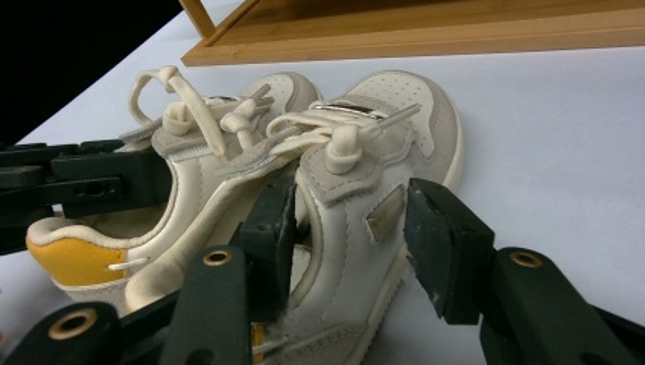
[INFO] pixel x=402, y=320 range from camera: 4.9 in.
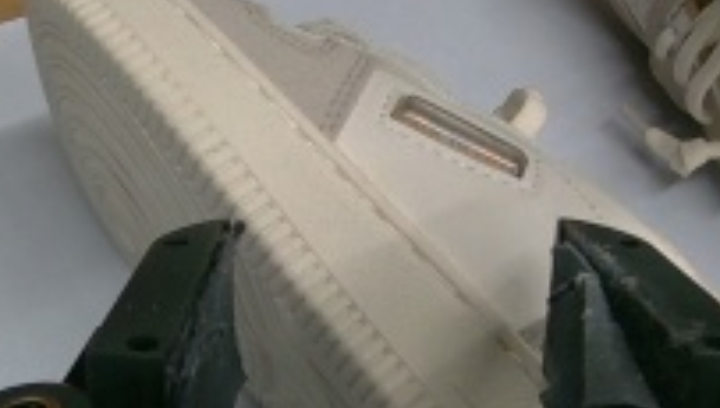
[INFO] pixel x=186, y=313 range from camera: 3.0 in.
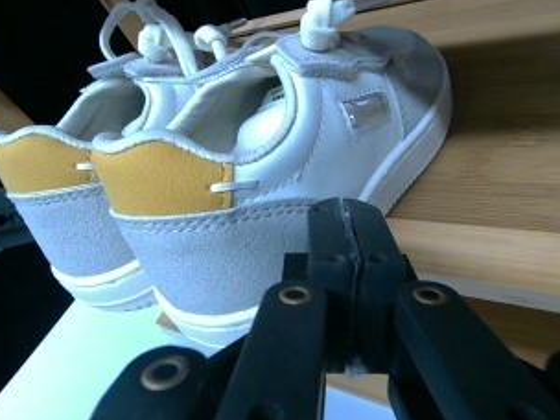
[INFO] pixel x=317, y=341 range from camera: 2.4 in.
